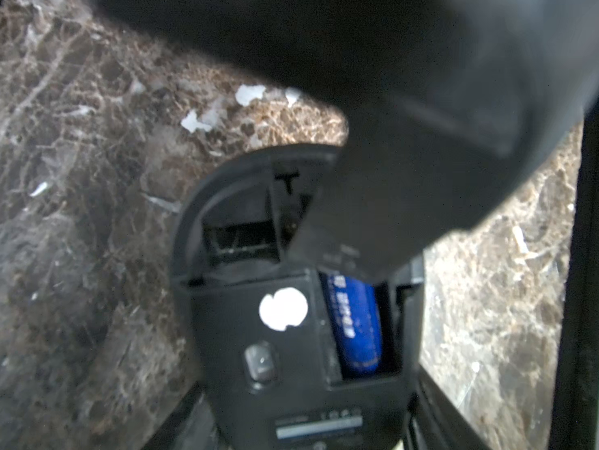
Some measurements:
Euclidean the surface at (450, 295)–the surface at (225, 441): 9.5 cm
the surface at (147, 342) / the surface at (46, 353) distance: 3.1 cm
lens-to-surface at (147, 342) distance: 10.0 cm
